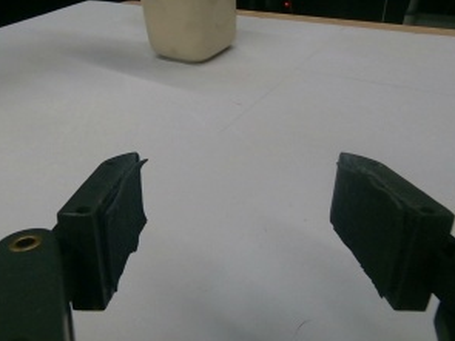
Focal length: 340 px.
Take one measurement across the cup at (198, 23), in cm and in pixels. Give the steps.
Real size ≈ 9.5 cm
Opposite edges: (145, 23), (235, 23)
Apparent size = 235 - 145 = 90 px
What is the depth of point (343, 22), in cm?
46.6
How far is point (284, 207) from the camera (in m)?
0.181
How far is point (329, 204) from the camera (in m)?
0.180
